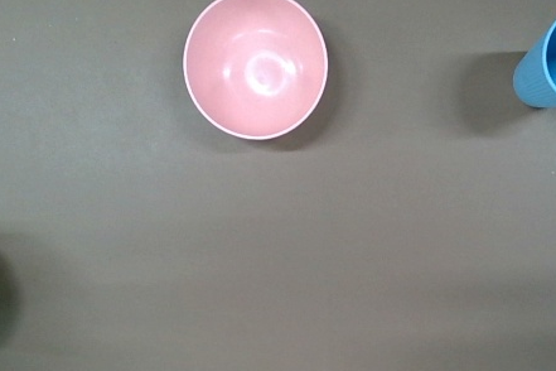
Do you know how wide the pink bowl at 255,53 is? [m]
I'd estimate 0.135 metres.
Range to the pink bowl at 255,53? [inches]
Roughly 19.2 inches.
